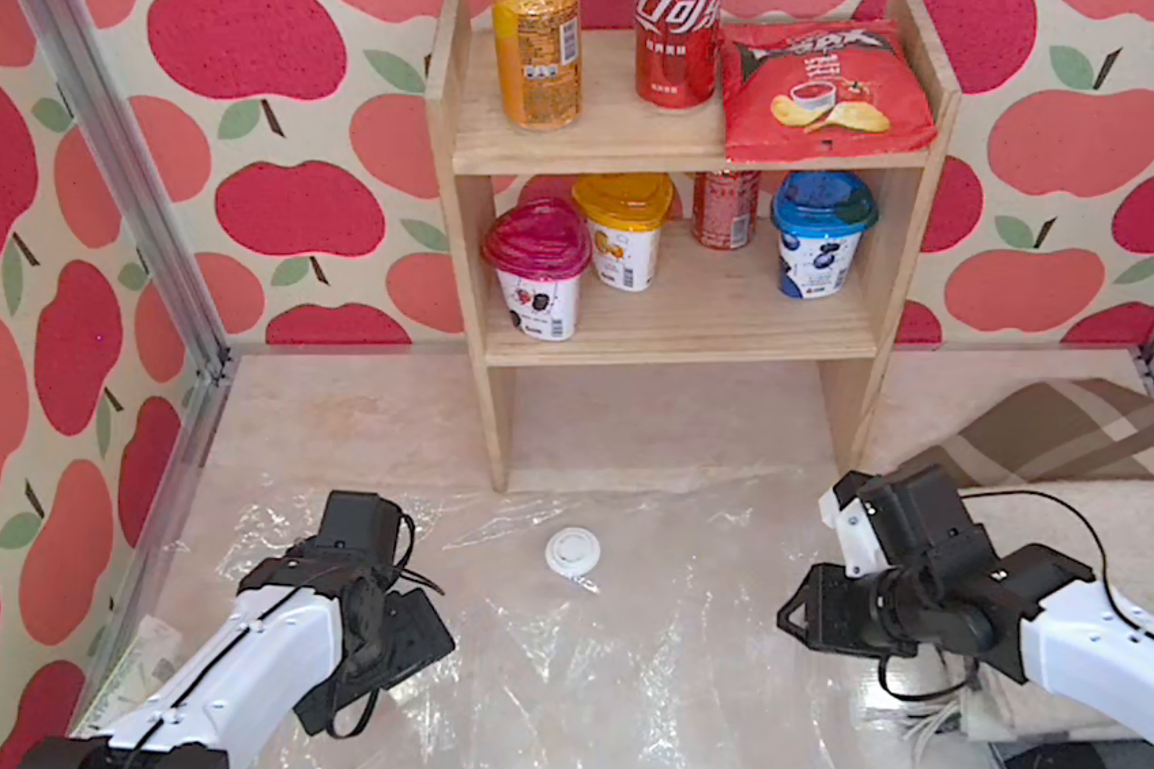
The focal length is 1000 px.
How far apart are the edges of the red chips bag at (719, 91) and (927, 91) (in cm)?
16.0
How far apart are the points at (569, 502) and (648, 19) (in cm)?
52.4
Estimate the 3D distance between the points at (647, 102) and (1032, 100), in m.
0.470
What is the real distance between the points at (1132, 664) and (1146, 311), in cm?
80.9
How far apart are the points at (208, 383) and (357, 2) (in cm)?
54.3
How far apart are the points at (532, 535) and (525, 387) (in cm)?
24.2
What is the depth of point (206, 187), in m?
1.099
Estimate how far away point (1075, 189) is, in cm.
111.1
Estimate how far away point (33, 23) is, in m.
0.913
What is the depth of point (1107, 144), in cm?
106.2
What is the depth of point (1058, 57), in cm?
98.9
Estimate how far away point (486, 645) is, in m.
0.949
